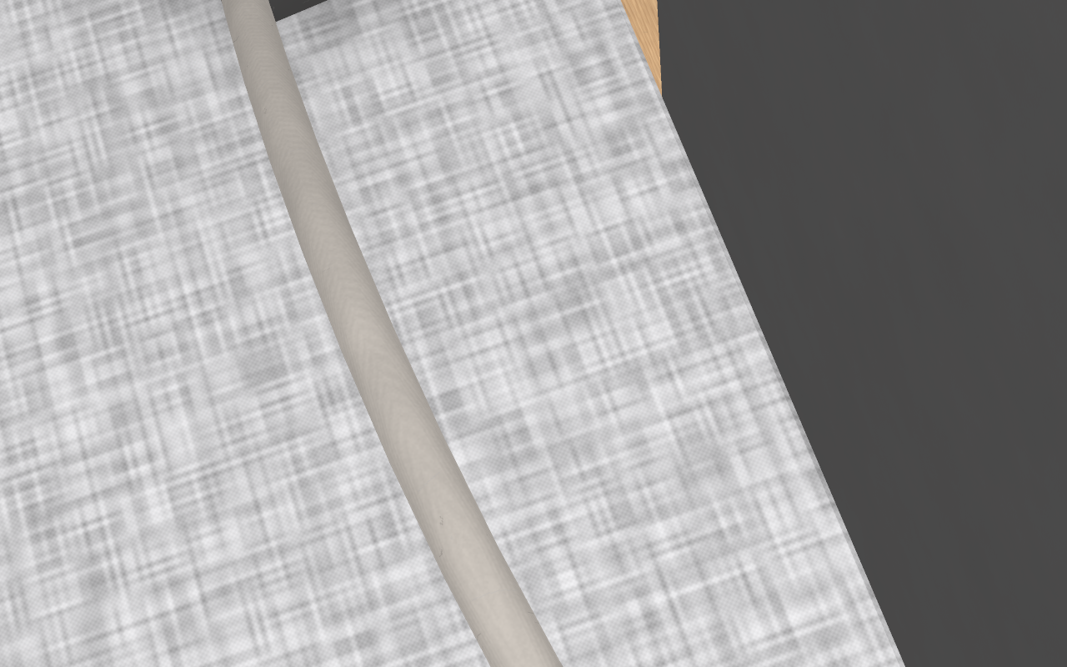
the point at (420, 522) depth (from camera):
13.7 inches
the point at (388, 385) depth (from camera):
14.2 inches
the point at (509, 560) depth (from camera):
23.7 inches
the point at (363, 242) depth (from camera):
25.8 inches
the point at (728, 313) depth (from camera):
24.8 inches
